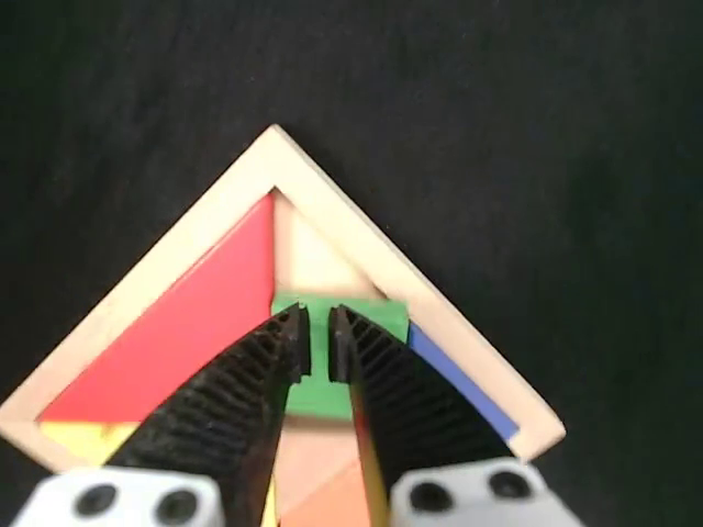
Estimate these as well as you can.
Prompt: please estimate depth for the spot at pixel (204, 126)
Response: About 12.7cm.

Prompt: Judging from the image, how far is the spot at pixel (567, 348) from the spot at pixel (534, 423)?
Response: About 2.5cm.

Prompt: From this vantage point, how far off is the spot at pixel (78, 214)?
Response: About 13.4cm.

